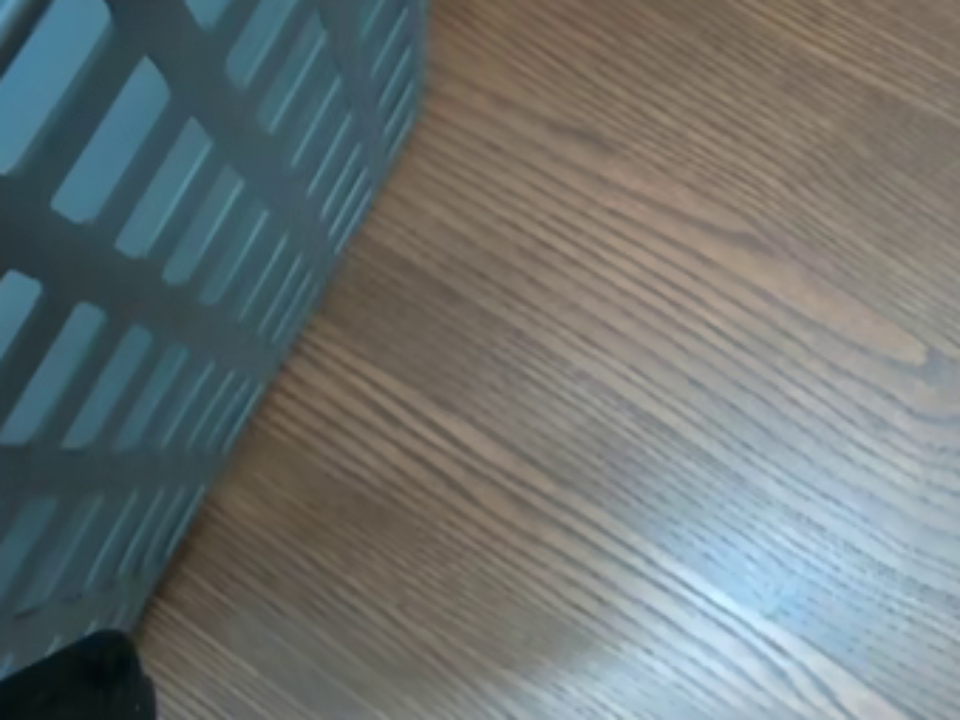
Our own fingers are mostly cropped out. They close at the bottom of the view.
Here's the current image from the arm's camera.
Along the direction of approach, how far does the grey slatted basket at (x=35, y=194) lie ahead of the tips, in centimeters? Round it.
4 centimeters.
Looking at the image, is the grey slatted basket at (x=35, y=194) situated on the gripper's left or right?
Left.
